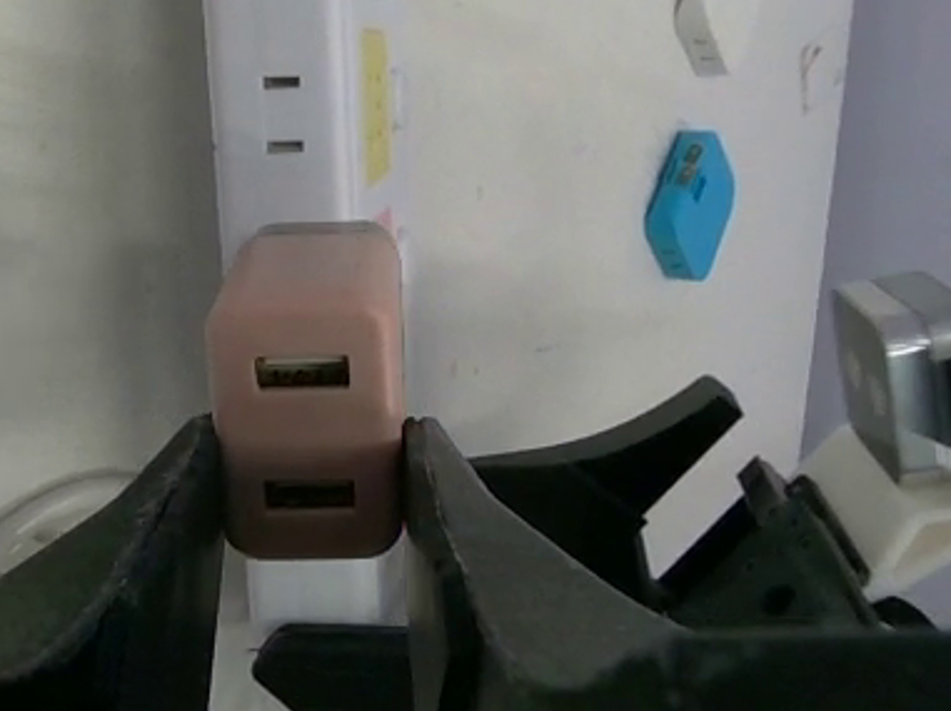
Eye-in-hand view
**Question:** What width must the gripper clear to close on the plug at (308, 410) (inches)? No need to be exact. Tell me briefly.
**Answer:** Measured across, the plug at (308, 410) comes to 1 inch.

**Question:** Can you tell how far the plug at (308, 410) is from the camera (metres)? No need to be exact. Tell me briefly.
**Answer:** The distance between the lens and the plug at (308, 410) is 0.13 metres.

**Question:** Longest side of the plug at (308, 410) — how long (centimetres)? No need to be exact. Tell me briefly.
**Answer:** The true length of the plug at (308, 410), not its pixel size, is 5 centimetres.

